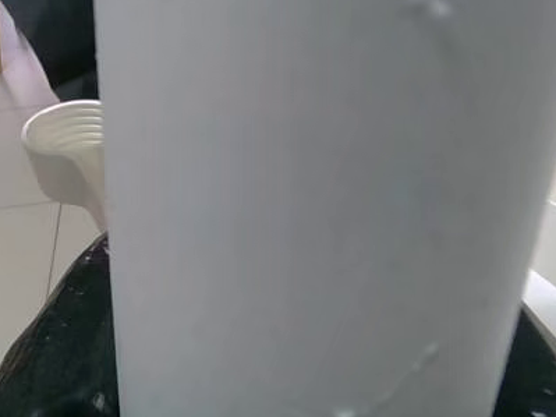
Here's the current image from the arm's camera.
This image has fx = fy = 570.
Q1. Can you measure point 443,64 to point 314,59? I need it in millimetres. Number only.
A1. 11

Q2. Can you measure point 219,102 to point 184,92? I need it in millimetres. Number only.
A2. 3

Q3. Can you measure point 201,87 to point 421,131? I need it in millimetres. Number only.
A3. 20

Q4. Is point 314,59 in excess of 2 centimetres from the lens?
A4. yep

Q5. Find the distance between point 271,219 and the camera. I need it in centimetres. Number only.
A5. 5.1

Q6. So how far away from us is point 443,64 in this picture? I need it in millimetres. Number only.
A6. 48

